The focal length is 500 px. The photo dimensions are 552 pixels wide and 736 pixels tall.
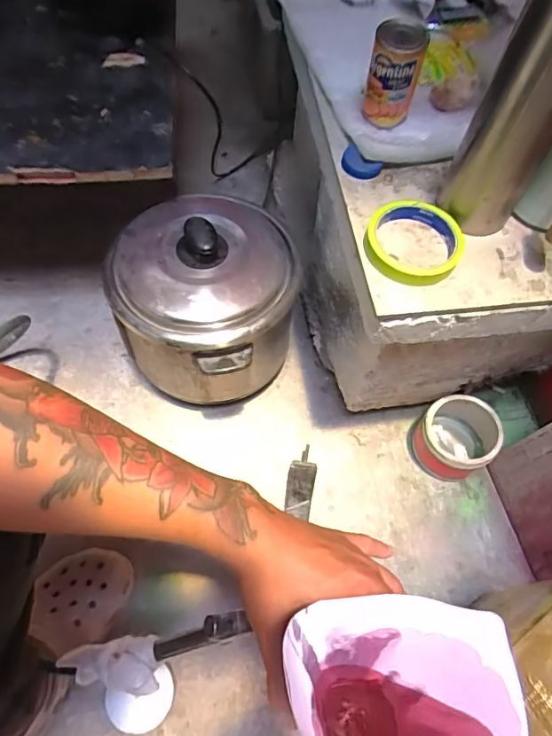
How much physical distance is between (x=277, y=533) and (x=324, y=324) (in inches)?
19.58

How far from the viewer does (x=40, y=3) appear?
0.723 meters

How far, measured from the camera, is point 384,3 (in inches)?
26.50

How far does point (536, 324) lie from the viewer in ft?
1.703

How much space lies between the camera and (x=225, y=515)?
0.307 meters

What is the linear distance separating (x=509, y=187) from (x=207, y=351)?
0.363 meters

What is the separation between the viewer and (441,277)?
482mm

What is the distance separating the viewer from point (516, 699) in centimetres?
23.6

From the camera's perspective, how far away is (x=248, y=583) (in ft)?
0.997

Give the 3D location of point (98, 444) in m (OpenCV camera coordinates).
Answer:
(-0.103, 0.044, 0.290)

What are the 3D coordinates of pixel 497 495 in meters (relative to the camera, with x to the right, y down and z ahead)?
(0.322, 0.185, 0.731)

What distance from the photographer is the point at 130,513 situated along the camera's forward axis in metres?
0.292

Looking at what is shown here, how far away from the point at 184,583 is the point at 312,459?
0.243 metres

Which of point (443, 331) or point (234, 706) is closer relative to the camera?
point (443, 331)

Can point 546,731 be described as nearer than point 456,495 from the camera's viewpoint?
Yes

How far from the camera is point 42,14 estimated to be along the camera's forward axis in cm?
73.3

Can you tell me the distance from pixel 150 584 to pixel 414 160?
60.4 cm

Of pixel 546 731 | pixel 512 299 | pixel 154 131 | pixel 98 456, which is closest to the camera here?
pixel 98 456

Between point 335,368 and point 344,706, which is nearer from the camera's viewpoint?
point 344,706

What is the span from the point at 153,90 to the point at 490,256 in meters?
0.506

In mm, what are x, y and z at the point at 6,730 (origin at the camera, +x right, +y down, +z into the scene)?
(-257, 346, 479)

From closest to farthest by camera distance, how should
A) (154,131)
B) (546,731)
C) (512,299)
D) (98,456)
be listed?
(98,456)
(546,731)
(512,299)
(154,131)

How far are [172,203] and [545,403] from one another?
1.960 feet
